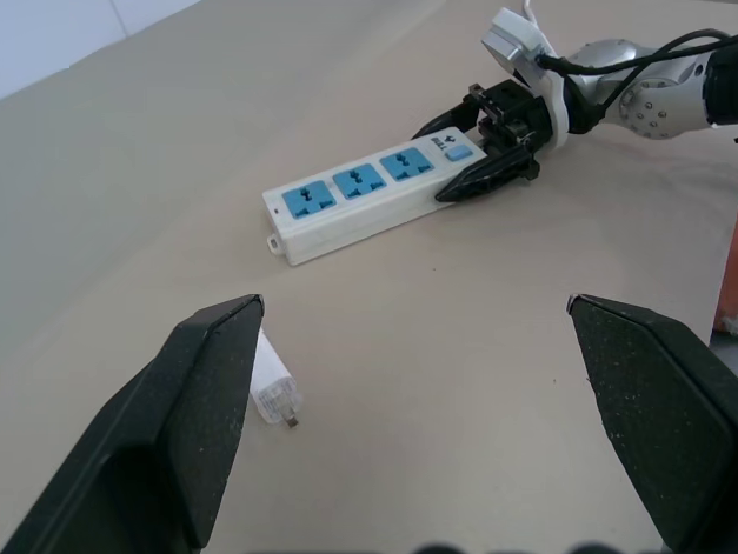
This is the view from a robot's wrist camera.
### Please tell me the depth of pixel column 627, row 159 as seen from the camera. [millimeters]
387 mm

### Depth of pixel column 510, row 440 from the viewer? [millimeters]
243 mm

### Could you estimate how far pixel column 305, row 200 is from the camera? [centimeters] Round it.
34 cm

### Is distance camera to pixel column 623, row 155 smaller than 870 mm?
yes

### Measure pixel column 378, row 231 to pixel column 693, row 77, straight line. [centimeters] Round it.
24 cm

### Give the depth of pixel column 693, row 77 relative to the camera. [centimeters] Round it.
31 cm

